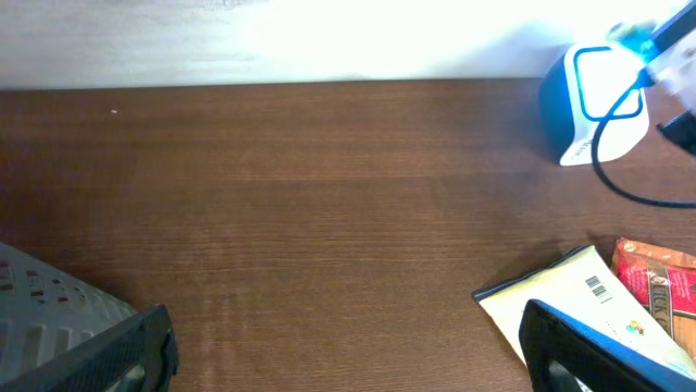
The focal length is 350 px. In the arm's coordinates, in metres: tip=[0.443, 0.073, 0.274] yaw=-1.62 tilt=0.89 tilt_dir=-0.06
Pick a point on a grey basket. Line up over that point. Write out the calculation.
Grey basket: at (57, 310)
Going straight down, the gripper lands at: (344, 350)
Offset right in the image ≈ -0.180 m
Offset up in the image ≈ 0.016 m
Image right, in the arm's axes = (cos(yaw), sin(yaw)) = (cos(-1.62), sin(-1.62)) = (-0.049, -0.999)
Image up, in the arm's axes = (-sin(yaw), cos(yaw)) = (0.999, -0.049)
Move = offset right × image right + offset up × image up = -0.180 × (-0.049, -0.999) + 0.016 × (0.999, -0.049) = (0.025, 0.179) m
New position = tip + move = (0.443, 0.073) + (0.025, 0.179) = (0.468, 0.252) m
Length of the move = √(0.025² + 0.179²) = 0.181 m
Lined up to begin with (within 0.02 m)? 0.181 ≥ 0.02, so no
